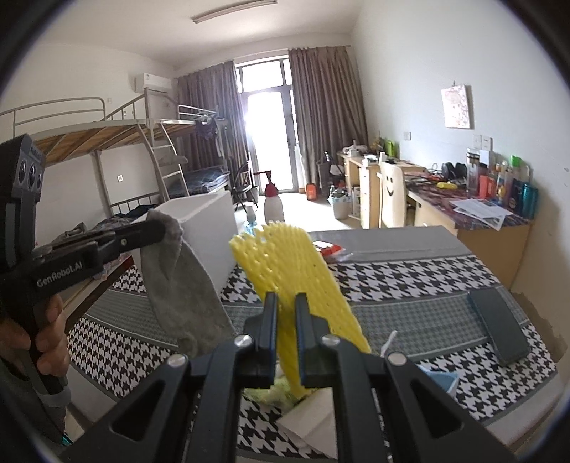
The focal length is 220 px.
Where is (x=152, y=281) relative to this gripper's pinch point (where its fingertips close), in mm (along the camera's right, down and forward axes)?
(-105, -7, 16)

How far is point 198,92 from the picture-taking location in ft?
10.174

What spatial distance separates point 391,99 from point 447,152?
4.102ft

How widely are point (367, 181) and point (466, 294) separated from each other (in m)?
1.631

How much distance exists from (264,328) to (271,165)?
4020 millimetres

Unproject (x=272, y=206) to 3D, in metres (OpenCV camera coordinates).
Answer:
(-0.025, -0.069, 0.406)

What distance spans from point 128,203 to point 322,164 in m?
2.754

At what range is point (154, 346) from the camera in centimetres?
27.9

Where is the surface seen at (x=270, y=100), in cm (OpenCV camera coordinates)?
(-26.8, -254.1, 329.5)

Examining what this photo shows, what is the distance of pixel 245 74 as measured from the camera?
3082mm

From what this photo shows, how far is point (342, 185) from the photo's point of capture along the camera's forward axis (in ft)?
9.669

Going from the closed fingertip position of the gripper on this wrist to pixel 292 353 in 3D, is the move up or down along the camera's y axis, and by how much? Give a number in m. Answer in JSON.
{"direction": "down", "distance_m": 0.025}

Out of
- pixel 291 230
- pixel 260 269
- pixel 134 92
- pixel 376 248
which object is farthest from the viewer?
pixel 134 92

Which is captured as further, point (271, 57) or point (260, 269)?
point (271, 57)

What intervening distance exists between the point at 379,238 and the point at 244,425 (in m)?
0.494

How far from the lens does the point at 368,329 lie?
27.9 cm

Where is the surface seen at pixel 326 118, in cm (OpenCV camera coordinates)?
(69.7, -210.6, 321.7)

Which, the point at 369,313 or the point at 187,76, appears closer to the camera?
the point at 369,313

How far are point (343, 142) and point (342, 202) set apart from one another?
152.4cm

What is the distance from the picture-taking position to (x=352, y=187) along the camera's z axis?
254.9 centimetres

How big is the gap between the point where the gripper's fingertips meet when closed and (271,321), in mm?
39

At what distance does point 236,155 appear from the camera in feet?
11.686

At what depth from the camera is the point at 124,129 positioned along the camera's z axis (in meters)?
1.392

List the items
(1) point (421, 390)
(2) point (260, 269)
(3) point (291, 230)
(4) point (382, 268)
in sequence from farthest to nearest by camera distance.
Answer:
(4) point (382, 268) → (3) point (291, 230) → (2) point (260, 269) → (1) point (421, 390)

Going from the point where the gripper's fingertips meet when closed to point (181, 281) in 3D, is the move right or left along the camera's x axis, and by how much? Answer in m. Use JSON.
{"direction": "left", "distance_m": 0.090}

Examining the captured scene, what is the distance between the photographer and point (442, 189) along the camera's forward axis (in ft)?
2.878

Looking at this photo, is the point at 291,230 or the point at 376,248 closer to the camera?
the point at 291,230
